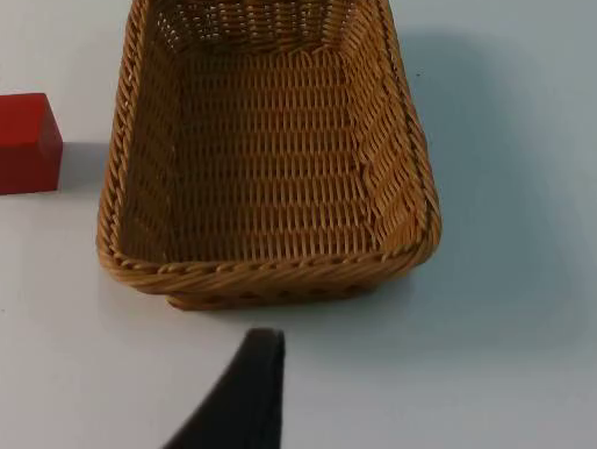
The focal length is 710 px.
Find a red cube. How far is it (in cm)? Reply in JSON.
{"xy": [11, 141], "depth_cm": 46.7}
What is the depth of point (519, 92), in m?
0.58
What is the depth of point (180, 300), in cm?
44.2
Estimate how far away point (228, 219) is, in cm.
48.7
